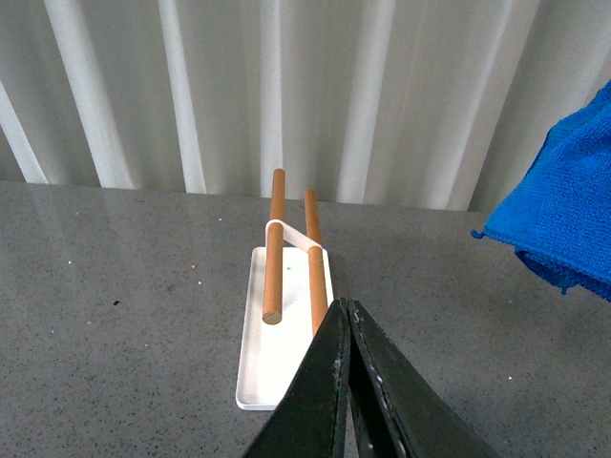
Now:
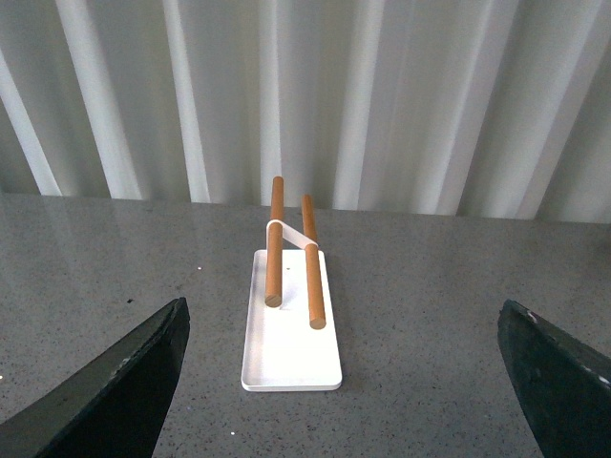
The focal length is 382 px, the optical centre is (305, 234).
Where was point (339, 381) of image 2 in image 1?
hidden
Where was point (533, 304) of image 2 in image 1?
[553, 312]
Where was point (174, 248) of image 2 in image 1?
[166, 244]
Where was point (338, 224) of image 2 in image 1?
[342, 219]
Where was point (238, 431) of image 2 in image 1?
[231, 457]
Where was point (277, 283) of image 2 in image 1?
[277, 296]
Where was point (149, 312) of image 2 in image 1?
[137, 316]
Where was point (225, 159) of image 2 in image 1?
[223, 148]
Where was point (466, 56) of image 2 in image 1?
[487, 38]
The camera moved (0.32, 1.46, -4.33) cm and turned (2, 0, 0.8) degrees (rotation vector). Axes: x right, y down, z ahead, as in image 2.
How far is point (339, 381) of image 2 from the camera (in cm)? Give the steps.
Match in image 1: hidden, so can't triangulate
Depth by eye ~ 39.6 cm
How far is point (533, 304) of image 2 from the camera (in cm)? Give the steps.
Match in image 1: (553, 312)
Lens distortion: small
Corrected for the turn = (553, 312) rotated by (-2, 0, -0.8) degrees = (556, 322)
Parallax in x = 556 - 533 = 23 px
Pixels from centre = 556 - 305 = 251 px
Depth = (focal length * move right - pixels from centre * move ahead) / parallax = (382 * 0.32 - 251 * (-4.33)) / 23 = (122.24 - (-1086.83)) / 23 = 1209.07 / 23 = 52.6 cm
